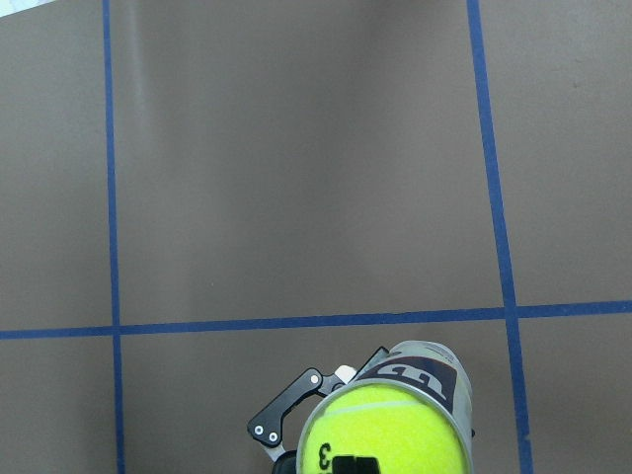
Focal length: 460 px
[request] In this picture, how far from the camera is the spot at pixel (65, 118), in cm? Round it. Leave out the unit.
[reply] 50
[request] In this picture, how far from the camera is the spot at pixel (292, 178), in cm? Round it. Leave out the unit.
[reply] 42
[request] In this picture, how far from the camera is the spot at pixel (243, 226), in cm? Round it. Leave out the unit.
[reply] 43
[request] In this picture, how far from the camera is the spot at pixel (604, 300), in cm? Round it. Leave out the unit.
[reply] 35
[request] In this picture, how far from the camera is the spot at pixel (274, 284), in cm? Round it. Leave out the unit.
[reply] 42
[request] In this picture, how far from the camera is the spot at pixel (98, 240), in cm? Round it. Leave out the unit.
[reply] 48
